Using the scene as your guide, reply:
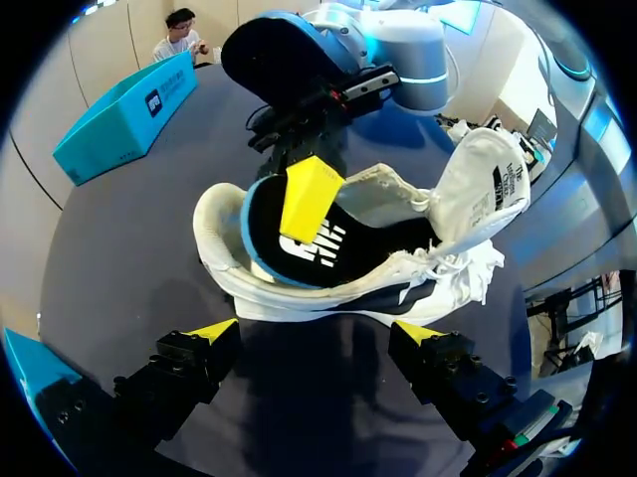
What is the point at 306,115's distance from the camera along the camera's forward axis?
121mm

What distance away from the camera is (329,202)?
10.2cm

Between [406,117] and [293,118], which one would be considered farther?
[406,117]

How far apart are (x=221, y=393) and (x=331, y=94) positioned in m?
0.260

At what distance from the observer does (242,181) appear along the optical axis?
259 mm

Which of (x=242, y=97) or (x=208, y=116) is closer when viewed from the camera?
(x=208, y=116)

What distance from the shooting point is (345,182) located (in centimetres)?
13.1

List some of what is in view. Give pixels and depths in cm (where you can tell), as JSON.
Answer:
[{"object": "insole", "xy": [318, 249]}, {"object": "shoe", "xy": [338, 292], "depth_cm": 10.8}]

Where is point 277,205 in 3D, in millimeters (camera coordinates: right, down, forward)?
(-21, -21, 112)

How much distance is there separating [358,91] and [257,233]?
4.22 inches

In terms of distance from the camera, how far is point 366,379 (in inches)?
6.55

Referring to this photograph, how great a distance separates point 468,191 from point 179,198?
316 millimetres

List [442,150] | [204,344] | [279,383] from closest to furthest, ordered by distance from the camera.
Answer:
1. [204,344]
2. [279,383]
3. [442,150]

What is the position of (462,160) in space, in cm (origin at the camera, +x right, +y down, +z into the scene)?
(8.8, -5.0, 9.8)

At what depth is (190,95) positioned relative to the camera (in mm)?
401

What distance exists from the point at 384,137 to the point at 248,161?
0.777 feet

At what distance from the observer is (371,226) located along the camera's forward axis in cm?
15.3

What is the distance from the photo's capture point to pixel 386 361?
0.175 m
